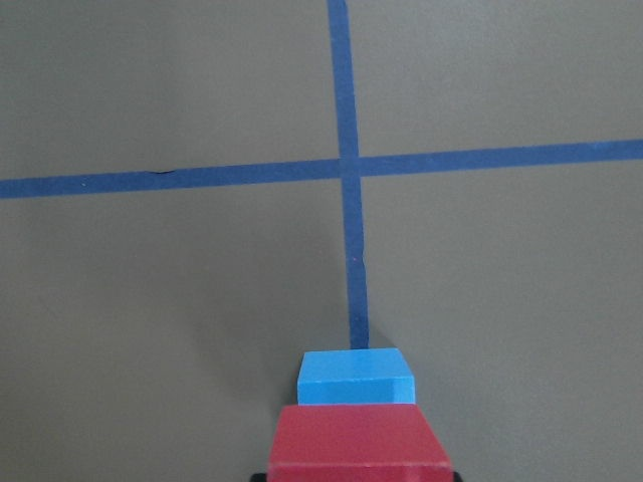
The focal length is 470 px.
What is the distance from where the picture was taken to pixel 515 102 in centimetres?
23.3

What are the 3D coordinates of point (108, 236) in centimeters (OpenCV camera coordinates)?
(-10.9, -0.3, 23.9)

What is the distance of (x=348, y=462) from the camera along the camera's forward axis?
0.419 feet

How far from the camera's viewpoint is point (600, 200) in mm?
233

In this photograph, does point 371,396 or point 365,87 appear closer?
point 371,396

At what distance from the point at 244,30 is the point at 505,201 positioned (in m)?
0.157

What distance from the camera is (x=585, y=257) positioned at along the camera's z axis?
0.768ft

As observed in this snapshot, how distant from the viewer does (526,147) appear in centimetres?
23.3

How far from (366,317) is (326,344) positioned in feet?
0.081

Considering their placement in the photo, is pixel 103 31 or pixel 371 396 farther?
pixel 103 31

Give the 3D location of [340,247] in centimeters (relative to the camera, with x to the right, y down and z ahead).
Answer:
(0.9, 0.2, 23.6)

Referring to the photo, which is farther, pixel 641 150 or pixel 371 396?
pixel 641 150

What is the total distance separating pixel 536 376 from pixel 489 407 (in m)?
0.028

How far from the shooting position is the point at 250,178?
0.776 ft

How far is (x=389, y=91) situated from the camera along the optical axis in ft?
0.768

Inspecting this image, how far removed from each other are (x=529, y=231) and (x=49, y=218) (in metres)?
0.245

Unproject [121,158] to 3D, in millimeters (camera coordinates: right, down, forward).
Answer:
(-102, -43, 238)

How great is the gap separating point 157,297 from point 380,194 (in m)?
0.126

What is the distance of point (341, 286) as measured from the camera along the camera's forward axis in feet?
0.777

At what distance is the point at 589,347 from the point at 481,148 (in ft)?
0.376

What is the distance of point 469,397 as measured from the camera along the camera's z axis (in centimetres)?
23.7
